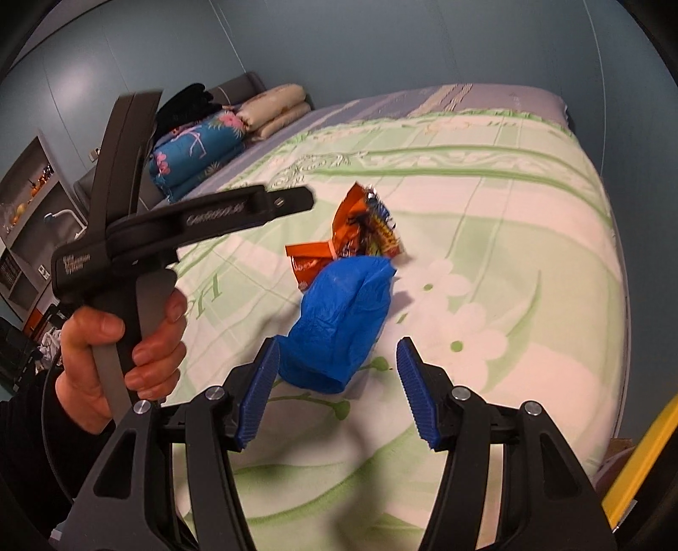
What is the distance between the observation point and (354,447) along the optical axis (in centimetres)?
14.1

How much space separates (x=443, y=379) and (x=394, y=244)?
0.587 feet

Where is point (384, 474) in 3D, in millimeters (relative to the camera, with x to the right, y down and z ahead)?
(28, 119, 121)

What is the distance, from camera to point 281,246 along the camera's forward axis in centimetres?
37.6

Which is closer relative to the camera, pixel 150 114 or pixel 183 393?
pixel 150 114

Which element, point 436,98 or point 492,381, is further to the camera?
point 436,98

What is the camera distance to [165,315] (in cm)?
13.1

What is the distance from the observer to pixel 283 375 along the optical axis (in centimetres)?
19.8

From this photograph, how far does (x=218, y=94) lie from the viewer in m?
1.671

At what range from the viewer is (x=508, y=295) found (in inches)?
6.63

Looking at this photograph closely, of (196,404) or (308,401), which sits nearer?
(196,404)

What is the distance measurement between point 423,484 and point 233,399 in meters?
0.119

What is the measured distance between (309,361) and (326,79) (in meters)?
2.021

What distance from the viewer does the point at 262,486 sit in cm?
13.3

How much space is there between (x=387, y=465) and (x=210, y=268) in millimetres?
409

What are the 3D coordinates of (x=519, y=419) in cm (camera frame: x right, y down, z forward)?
(5.9, 4.7, 5.9)

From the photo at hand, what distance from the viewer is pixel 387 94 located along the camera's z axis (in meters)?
1.338
